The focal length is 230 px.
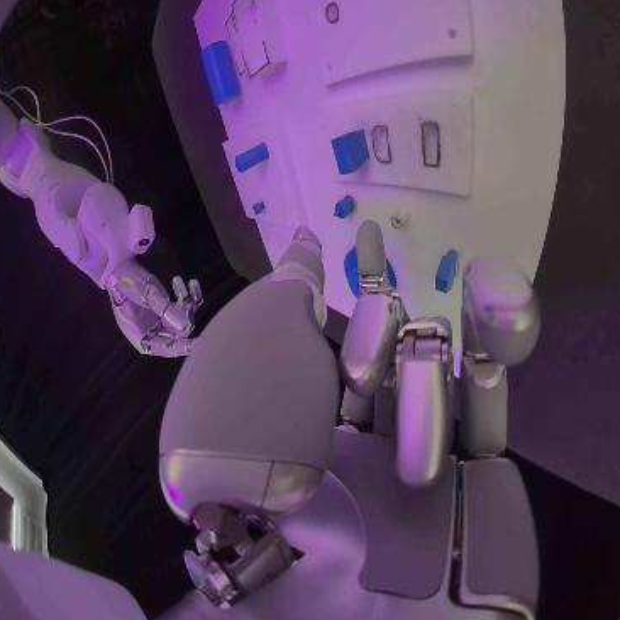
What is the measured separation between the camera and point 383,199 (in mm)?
178

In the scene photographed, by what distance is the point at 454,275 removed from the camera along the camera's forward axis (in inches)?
6.00

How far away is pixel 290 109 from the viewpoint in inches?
7.58

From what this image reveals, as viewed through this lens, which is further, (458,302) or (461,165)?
(458,302)

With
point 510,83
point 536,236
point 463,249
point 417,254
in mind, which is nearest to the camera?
point 510,83

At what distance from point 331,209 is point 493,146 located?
164 mm

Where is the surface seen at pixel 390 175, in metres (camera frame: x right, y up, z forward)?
(0.058, 0.079, 0.152)

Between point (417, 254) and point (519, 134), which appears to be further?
point (417, 254)

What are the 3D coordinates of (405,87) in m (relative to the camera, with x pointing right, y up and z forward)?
(0.058, 0.113, 0.112)

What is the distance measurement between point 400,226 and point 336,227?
0.094 metres

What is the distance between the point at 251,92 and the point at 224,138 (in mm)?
131

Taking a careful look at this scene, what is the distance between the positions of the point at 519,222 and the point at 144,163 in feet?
2.985

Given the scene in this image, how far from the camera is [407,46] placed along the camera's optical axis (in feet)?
0.299

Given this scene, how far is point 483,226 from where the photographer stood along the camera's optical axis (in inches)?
4.84

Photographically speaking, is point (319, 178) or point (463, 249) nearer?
point (463, 249)

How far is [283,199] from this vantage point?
0.871 ft

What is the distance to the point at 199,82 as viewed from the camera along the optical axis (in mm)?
289

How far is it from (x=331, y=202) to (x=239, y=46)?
169mm

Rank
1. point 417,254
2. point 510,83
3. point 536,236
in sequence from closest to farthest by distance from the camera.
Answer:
point 510,83, point 536,236, point 417,254

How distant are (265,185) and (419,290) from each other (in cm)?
21.2

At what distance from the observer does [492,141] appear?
0.301ft

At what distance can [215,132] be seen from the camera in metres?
0.335

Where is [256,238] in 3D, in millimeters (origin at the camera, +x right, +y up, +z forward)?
(-105, 112, 441)
